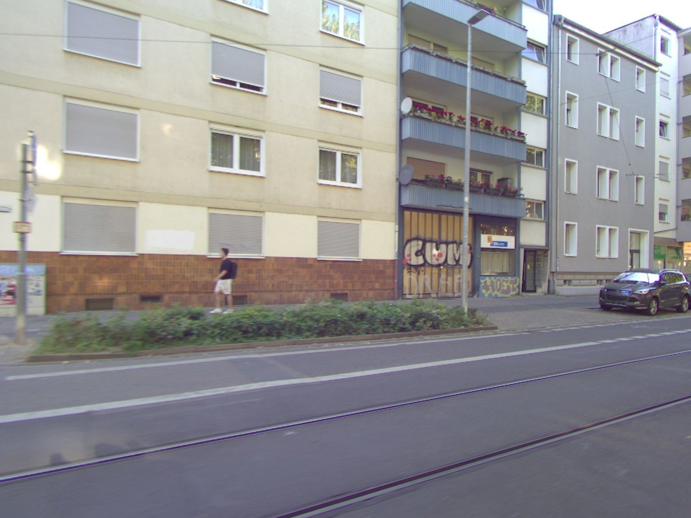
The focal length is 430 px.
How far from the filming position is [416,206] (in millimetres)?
18611

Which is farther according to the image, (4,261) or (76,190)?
(76,190)

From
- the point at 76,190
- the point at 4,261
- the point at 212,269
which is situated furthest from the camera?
the point at 212,269

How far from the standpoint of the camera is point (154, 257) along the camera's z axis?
13268 mm

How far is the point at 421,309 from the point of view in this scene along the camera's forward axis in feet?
36.5

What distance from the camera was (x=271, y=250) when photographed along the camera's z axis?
49.9 feet

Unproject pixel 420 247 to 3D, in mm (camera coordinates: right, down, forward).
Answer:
(3283, -494, 18763)

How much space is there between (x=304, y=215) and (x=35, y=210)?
807cm

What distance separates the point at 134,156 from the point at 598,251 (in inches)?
972

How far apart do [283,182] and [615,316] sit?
12.0m

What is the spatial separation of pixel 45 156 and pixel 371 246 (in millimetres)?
11070

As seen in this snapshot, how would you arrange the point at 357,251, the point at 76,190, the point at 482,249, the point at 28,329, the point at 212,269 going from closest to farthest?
the point at 28,329, the point at 76,190, the point at 212,269, the point at 357,251, the point at 482,249

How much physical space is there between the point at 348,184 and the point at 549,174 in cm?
1244

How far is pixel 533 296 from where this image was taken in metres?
18.8

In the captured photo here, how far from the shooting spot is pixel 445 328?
1102 centimetres

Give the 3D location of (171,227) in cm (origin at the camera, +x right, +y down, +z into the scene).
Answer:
(-550, -97, 1353)

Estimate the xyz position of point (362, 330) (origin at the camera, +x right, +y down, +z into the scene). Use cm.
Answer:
(38, 158, 990)

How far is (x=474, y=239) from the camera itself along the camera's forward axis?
20.2 m

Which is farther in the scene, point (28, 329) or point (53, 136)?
point (53, 136)

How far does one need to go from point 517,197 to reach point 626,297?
6863mm

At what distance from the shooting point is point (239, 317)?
8807 mm

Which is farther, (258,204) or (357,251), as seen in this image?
(357,251)

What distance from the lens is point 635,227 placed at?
2759cm
